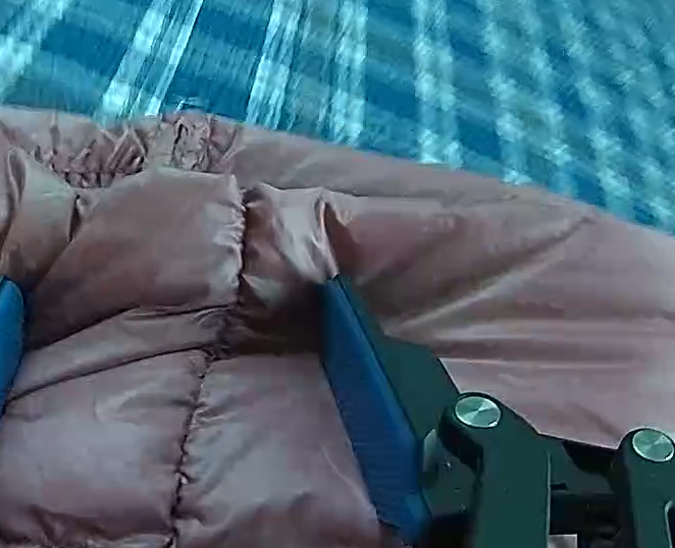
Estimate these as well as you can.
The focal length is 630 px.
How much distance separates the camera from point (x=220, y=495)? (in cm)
11.5 cm, roughly.

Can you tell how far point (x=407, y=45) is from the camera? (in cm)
Around 24.7 cm.

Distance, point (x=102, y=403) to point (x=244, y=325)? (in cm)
roughly 3.2 cm

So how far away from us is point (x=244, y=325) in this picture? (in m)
Point (x=244, y=325) sits about 0.125 m away.

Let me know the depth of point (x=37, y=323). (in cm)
11.1 cm, roughly.

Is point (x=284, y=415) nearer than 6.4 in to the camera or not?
Yes.

